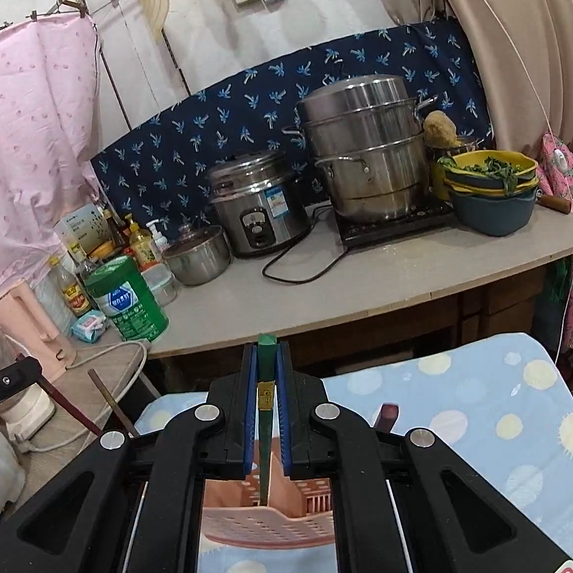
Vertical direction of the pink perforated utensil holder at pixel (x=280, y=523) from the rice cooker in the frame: down
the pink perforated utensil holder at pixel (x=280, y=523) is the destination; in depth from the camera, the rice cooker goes closer
